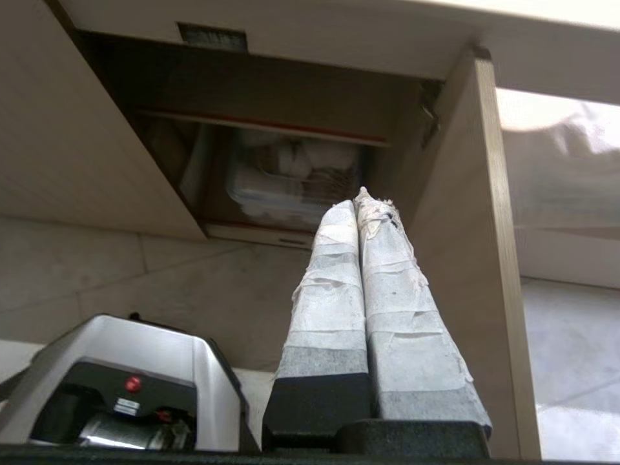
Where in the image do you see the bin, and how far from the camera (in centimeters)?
(289, 181), 99.6 centimeters

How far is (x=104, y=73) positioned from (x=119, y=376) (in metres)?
0.646

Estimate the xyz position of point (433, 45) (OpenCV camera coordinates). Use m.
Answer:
(0.114, -0.173, 0.385)

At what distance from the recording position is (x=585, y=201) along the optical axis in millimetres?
781

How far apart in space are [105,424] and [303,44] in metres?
0.906

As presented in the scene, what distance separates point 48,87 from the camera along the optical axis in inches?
20.76

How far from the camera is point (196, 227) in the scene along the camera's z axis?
1068 mm

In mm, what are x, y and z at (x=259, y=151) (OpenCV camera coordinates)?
(-117, -187, 978)

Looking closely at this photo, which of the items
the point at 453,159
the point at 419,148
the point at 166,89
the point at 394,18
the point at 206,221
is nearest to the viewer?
the point at 394,18

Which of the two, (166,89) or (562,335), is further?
(562,335)

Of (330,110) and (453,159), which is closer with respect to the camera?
(453,159)

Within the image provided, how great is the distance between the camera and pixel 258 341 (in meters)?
1.170

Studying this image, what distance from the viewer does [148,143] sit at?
0.673 meters

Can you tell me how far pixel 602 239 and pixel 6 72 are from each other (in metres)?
1.046

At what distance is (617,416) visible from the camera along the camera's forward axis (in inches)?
45.93

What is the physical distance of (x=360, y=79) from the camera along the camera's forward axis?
826mm

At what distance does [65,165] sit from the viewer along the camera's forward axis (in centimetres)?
76.9

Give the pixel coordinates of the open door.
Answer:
[475, 258]

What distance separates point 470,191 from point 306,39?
21.2 cm
